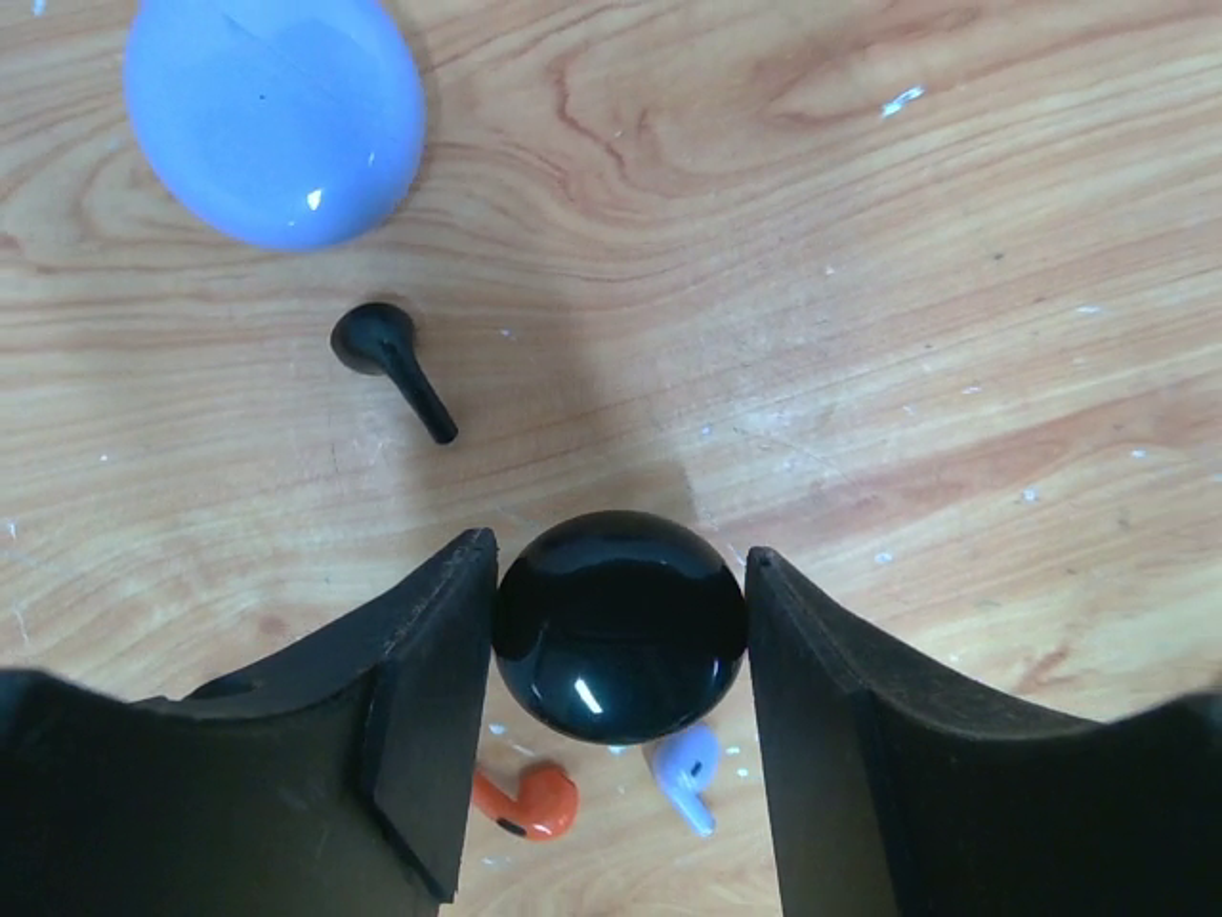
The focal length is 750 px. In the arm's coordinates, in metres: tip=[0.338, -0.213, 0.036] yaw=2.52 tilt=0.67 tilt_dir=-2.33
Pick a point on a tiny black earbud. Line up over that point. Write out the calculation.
Tiny black earbud: at (375, 335)
Spot straight below the gripper: (619, 557)
Gap right in the image ≈ -0.048 m
Gap up in the image ≈ 0.043 m
Image right, in the arm's axes = (cos(yaw), sin(yaw)) = (cos(2.52), sin(2.52)) = (-0.813, 0.582)
Image up, in the arm's axes = (-sin(yaw), cos(yaw)) = (-0.582, -0.813)
Move = gap right * image right + gap up * image up = -0.048 * (-0.813, 0.582) + 0.043 * (-0.582, -0.813) = (0.014, -0.063) m
Goal = tip + move = (0.338, -0.213) + (0.014, -0.063) = (0.352, -0.276) m
Length of the move = sqrt(0.014^2 + (-0.063)^2) = 0.065 m
Already lined up (within 0.02 m)? 0.065 >= 0.02, so no
